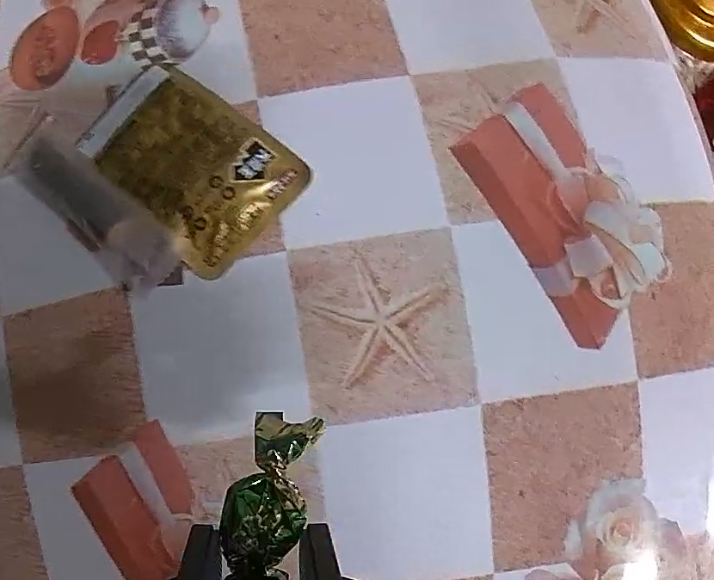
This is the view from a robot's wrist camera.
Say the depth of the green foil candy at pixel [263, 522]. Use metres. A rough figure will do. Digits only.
0.11
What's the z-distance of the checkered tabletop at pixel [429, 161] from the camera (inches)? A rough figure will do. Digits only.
8
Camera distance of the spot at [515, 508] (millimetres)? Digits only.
183
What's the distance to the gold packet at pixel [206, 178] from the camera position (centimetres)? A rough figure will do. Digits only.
20
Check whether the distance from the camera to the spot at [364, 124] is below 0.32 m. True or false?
true
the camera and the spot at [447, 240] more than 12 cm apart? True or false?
true
